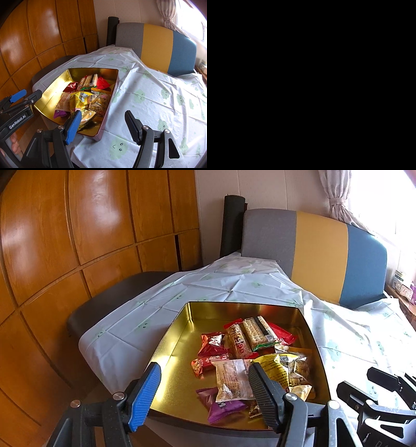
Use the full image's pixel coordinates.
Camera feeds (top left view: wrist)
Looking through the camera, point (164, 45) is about 58.5 cm away.
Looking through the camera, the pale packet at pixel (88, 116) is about 18.4 cm away.
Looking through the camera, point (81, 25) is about 88.9 cm away.
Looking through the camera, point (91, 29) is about 107.7 cm away.
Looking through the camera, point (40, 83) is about 43.3 cm away.
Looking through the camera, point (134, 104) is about 24.8 cm away.
